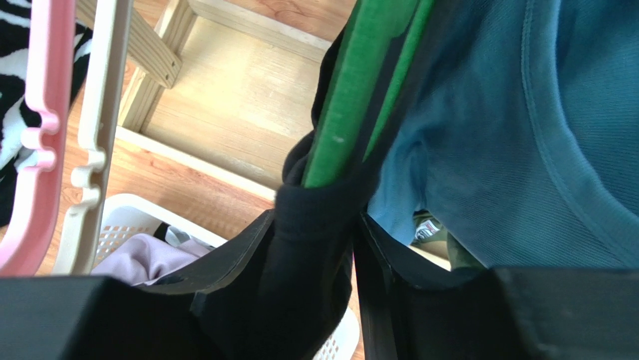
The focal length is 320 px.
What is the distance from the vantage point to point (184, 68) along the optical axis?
0.495 meters

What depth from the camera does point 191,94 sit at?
0.493 metres

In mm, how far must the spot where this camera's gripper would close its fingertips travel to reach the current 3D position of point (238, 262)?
67

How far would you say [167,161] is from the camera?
49.1 centimetres

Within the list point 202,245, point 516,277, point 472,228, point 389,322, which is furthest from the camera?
point 202,245

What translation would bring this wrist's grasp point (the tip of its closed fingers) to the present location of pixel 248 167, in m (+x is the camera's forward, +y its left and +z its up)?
(0.337, 0.100, 0.034)

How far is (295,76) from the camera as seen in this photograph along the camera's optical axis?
496mm

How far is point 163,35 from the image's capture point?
1.481ft

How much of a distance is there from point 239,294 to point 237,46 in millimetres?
492

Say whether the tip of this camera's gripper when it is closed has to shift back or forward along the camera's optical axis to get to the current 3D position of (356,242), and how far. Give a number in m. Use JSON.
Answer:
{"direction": "back", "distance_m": 0.025}

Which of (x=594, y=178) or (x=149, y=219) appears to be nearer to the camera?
(x=594, y=178)

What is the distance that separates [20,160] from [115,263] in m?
0.249

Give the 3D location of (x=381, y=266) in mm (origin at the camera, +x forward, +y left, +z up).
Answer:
(82, -17, -22)

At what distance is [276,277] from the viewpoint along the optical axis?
103 mm

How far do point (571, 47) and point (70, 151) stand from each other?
1.983 ft

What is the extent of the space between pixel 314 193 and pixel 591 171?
0.438ft

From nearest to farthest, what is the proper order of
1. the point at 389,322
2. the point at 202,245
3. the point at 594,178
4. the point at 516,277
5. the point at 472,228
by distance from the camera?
the point at 516,277 → the point at 389,322 → the point at 594,178 → the point at 472,228 → the point at 202,245

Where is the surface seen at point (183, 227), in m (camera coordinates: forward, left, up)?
(0.381, 0.156, -0.057)

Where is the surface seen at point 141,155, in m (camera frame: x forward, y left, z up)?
(0.491, 0.268, 0.035)

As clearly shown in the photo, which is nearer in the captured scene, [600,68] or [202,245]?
[600,68]

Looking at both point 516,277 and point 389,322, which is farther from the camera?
point 389,322

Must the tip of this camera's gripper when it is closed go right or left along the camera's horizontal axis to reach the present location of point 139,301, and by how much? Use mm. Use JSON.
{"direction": "left", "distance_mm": 22}

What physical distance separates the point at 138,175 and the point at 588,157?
524mm

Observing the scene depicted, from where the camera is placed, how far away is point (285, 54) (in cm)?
49.9

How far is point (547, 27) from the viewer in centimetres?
14.6

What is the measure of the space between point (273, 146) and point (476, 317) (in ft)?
1.514

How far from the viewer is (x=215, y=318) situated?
0.061m
